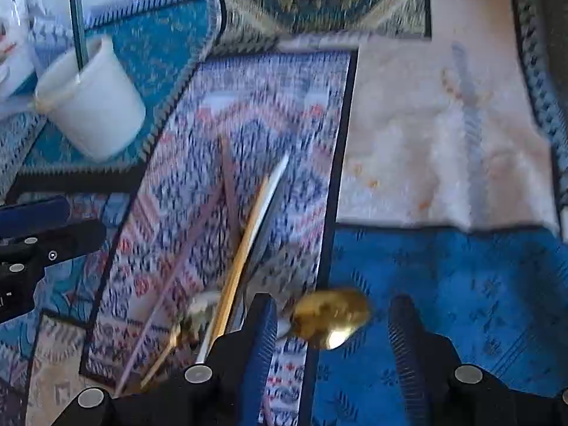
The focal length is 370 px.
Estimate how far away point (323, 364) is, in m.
0.199
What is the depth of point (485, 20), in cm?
31.5
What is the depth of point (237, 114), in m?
0.306
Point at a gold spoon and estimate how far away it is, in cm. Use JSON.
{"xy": [327, 317], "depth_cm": 20.6}
